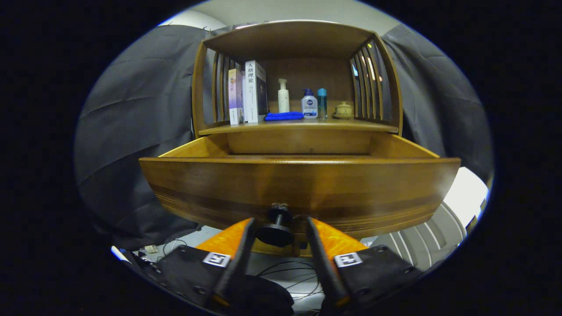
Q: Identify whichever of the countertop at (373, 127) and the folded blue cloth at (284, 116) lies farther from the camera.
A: The folded blue cloth.
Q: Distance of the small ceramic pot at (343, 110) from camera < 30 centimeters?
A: No.
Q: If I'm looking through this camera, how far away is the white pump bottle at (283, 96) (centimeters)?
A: About 50.9 centimeters.
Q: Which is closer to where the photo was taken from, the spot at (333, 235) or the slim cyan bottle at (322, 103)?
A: The spot at (333, 235).
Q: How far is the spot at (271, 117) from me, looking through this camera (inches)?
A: About 18.9 inches.
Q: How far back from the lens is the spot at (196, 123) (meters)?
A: About 0.339 meters.
